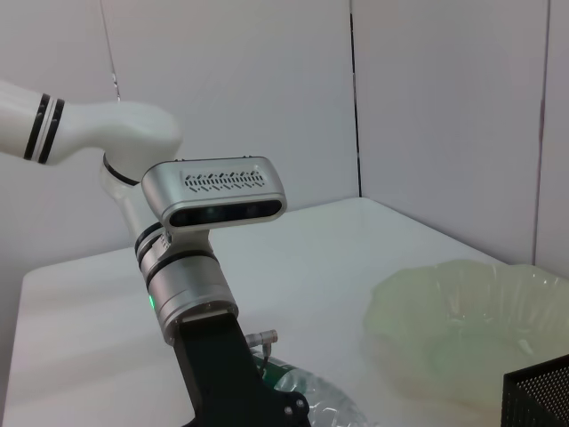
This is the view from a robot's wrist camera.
front-most of the spot at <95, 142>, the spot at <155, 30>: spot at <95, 142>
the spot at <481, 315> camera range (cm): 56.8
the spot at <120, 77> distance from viewpoint (cm): 82.3
the spot at <361, 402> depth estimate (cm): 47.6
the spot at <244, 303> depth from viewpoint (cm): 66.7
